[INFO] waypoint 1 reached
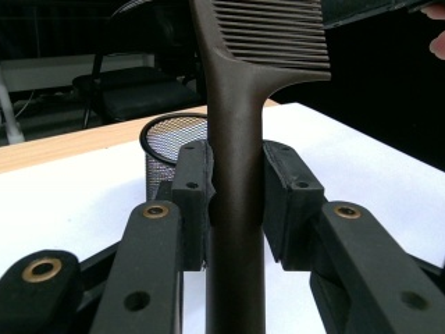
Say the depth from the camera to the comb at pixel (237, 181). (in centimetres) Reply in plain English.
It's 9.5 centimetres away.
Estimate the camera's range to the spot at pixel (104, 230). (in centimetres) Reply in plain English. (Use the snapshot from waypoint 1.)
About 28.5 centimetres from the camera.
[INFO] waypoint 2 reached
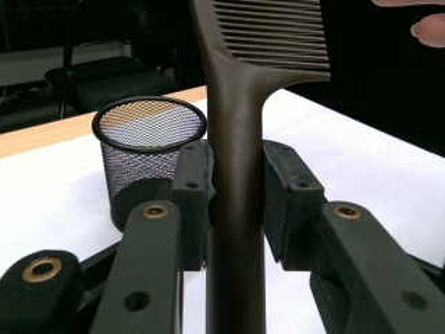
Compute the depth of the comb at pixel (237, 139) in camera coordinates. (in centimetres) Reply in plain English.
About 8.9 centimetres from the camera.
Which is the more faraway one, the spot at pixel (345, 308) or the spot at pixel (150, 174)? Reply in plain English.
The spot at pixel (150, 174) is the more distant one.
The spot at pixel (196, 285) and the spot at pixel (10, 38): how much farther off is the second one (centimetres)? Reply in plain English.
It's 130.8 centimetres farther away.
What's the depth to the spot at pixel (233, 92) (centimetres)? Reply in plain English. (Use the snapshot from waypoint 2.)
8.9 centimetres or so.
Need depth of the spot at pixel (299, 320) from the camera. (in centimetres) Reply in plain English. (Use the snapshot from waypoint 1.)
23.5 centimetres, roughly.
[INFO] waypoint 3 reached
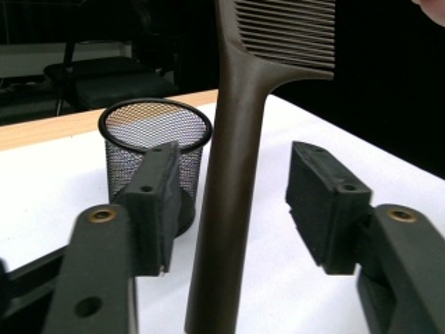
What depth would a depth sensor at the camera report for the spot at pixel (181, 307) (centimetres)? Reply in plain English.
The depth is 22.3 centimetres.
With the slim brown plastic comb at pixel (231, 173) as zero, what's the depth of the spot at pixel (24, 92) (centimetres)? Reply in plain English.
170.2 centimetres more distance.
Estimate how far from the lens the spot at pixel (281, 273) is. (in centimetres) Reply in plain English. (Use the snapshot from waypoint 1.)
Its depth is about 26.9 centimetres.
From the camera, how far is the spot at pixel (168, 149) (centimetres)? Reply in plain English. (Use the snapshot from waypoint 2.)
Roughly 21.2 centimetres.
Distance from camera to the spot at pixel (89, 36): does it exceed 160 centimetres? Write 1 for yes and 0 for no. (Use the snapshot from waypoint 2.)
0
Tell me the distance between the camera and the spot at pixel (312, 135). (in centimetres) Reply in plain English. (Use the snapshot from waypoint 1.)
Approximately 50.4 centimetres.
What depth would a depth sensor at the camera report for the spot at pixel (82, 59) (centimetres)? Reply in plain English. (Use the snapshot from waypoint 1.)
151.5 centimetres from the camera.
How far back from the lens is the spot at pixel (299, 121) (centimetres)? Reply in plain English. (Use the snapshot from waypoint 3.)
The camera is 53.0 centimetres from the spot at pixel (299, 121).
